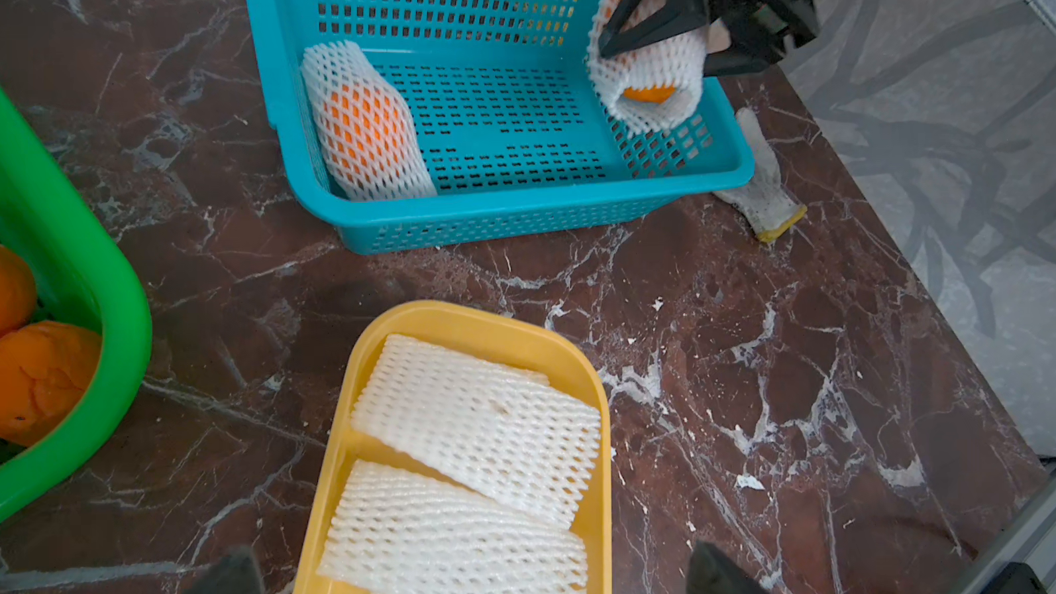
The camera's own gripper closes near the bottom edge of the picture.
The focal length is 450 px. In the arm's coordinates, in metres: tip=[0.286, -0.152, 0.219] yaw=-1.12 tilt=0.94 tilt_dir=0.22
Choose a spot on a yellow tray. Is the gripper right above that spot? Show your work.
Yellow tray: at (332, 473)
Where the gripper would land: (383, 550)
Error right in the image ≈ -0.028 m
Error up in the image ≈ 0.034 m
Image right, in the arm's axes = (cos(yaw), sin(yaw)) = (cos(-1.12), sin(-1.12)) = (0.436, -0.900)
Image up, in the arm's axes = (-sin(yaw), cos(yaw)) = (0.900, 0.436)
Move = error right × image right + error up × image up = -0.028 × (0.436, -0.900) + 0.034 × (0.900, 0.436) = (0.018, 0.040) m
Target = tip + move = (0.286, -0.152) + (0.018, 0.040) = (0.304, -0.112) m
Length of the move = √(0.018² + 0.040²) = 0.044 m
Lined up (within 0.02 m)? 0.044 ≥ 0.02, so no
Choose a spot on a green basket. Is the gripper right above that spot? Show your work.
Green basket: at (44, 195)
Where the gripper would land: (383, 550)
Error right in the image ≈ -0.166 m
Error up in the image ≈ 0.136 m
Image right, in the arm's axes = (cos(yaw), sin(yaw)) = (cos(-1.12), sin(-1.12)) = (0.436, -0.900)
Image up, in the arm's axes = (-sin(yaw), cos(yaw)) = (0.900, 0.436)
Move = error right × image right + error up × image up = -0.166 × (0.436, -0.900) + 0.136 × (0.900, 0.436) = (0.050, 0.209) m
Target = tip + move = (0.286, -0.152) + (0.050, 0.209) = (0.336, 0.057) m
Length of the move = √(0.050² + 0.209²) = 0.215 m
Lined up (within 0.02 m)? 0.215 ≥ 0.02, so no
